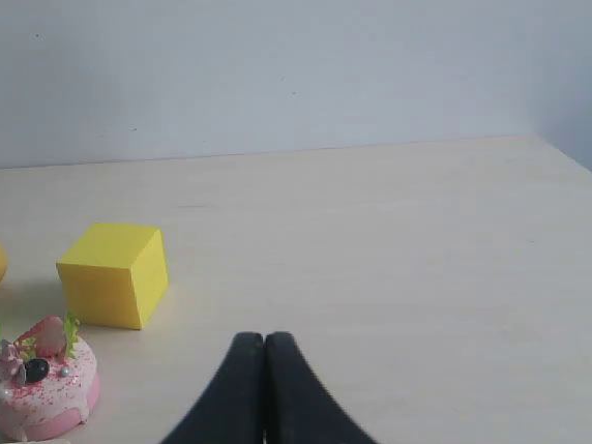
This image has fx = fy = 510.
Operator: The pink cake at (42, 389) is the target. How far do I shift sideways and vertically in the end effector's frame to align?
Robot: The gripper should go 12.6 centimeters left and 11.9 centimeters down.
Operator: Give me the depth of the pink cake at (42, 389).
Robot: Looks like 29.9 centimeters.
